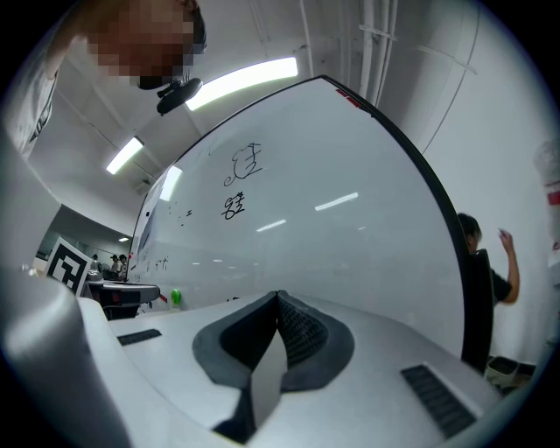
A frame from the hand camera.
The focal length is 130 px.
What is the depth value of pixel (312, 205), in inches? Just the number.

6.1

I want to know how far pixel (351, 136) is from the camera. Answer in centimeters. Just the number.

16.4

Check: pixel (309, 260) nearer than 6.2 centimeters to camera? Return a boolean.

false

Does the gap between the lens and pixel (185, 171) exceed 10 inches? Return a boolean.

true

